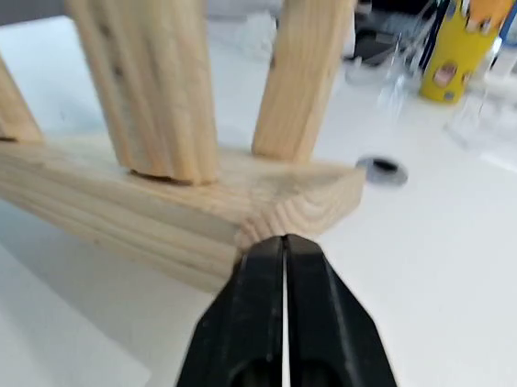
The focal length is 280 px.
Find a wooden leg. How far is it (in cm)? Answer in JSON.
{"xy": [313, 27], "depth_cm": 16.4}
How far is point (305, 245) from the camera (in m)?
0.08
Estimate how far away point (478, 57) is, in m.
0.41
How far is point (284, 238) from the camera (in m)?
0.09
